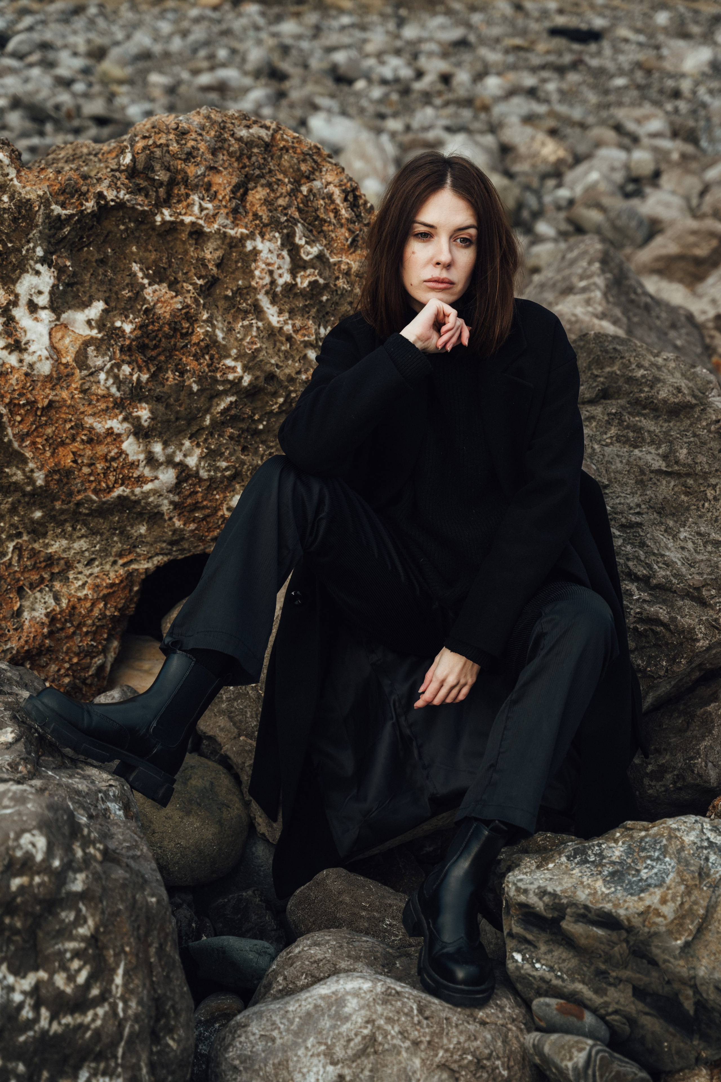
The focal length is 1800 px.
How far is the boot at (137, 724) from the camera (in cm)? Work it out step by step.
Endpoints: (24, 702), (173, 792)
Actual size ≈ 25.8 cm
Size in the image = √((173 − 24)² + (792 − 702)²) = 174 px
Distance from the camera = focal length × actual size / size in the image = 1800 × 25.8 / 174 = 266.9 cm
